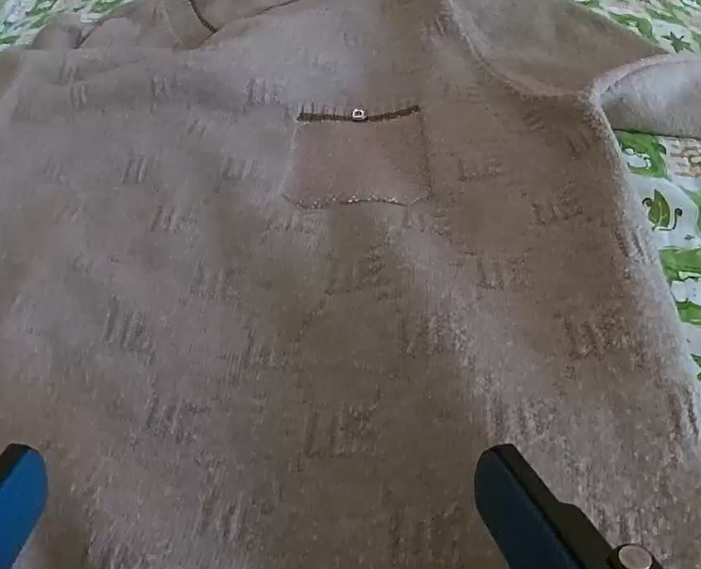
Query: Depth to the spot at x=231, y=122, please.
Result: roughly 30.3 cm
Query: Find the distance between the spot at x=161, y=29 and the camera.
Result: roughly 37.7 cm
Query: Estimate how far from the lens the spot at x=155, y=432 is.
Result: roughly 18.1 cm
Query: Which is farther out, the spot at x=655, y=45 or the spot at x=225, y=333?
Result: the spot at x=655, y=45
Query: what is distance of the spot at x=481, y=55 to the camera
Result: roughly 32.3 cm
